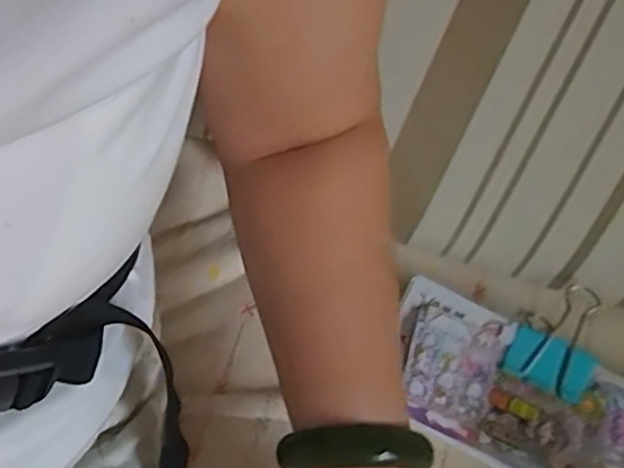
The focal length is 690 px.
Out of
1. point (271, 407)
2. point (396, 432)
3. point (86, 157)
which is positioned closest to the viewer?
point (86, 157)

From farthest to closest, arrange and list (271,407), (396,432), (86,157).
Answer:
(271,407)
(396,432)
(86,157)

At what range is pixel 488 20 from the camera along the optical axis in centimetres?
42.5

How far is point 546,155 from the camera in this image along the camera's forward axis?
1.527 ft

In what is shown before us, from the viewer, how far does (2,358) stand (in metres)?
0.231

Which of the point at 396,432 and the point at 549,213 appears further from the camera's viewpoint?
the point at 549,213

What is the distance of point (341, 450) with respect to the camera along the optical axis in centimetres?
33.1

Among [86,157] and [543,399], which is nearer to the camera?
[86,157]

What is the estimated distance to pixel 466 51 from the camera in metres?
0.438

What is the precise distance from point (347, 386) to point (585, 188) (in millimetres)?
248

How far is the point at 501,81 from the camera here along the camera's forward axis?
0.466 metres

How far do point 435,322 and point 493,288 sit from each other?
0.083 metres

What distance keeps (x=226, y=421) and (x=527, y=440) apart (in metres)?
0.187

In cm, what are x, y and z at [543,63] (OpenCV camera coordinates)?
(12.7, -9.7, 44.8)

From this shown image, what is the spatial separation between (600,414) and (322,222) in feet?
0.845

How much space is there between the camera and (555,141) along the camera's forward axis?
1.516ft

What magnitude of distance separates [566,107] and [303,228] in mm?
201

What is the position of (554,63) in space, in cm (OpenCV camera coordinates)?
(13.2, -9.6, 44.6)

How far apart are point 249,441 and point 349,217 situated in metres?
0.185

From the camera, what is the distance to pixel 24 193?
176 millimetres

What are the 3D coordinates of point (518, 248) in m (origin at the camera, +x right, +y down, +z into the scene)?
(0.127, 0.011, 0.491)

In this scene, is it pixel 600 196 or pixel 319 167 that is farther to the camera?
pixel 600 196

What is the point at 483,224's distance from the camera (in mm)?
498
